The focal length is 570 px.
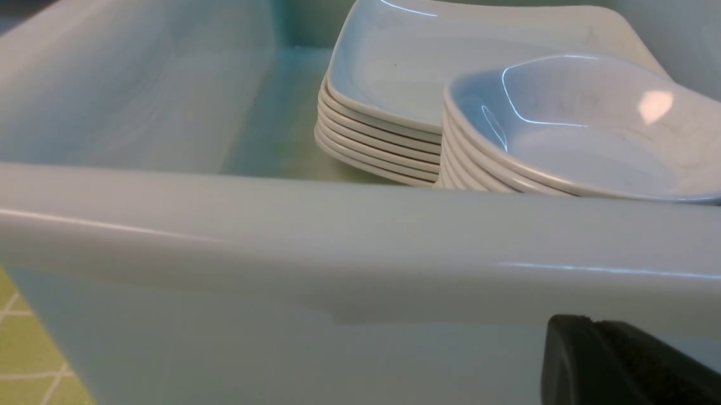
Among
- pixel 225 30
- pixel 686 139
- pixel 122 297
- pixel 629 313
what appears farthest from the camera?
pixel 225 30

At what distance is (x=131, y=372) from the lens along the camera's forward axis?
19.8 cm

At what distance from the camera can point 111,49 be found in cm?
25.7

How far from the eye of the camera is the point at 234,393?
7.76 inches

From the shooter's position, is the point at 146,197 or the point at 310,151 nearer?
the point at 146,197

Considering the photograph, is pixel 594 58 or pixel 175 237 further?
pixel 594 58

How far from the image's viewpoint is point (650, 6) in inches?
19.40

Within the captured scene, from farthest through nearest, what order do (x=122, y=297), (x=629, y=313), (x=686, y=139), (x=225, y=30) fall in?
(x=225, y=30)
(x=686, y=139)
(x=122, y=297)
(x=629, y=313)

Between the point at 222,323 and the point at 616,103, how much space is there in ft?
0.71

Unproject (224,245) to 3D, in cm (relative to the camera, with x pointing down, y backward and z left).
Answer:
(0.9, -12.4, 2.9)

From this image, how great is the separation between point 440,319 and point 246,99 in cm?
37.8

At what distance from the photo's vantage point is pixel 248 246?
0.12 m

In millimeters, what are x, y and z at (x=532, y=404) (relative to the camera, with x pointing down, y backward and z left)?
(61, -173, -52)

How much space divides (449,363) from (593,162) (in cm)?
13.4

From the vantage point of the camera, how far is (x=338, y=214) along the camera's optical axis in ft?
0.43

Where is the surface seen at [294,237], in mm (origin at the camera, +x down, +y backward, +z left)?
(8, -124, 14)

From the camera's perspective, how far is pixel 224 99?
41.3 cm

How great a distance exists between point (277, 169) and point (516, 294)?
31.1 centimetres

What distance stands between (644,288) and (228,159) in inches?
13.50

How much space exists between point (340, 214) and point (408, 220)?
1.6cm

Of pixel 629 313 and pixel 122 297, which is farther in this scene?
pixel 122 297

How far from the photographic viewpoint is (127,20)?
272mm

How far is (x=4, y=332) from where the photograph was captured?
294 millimetres
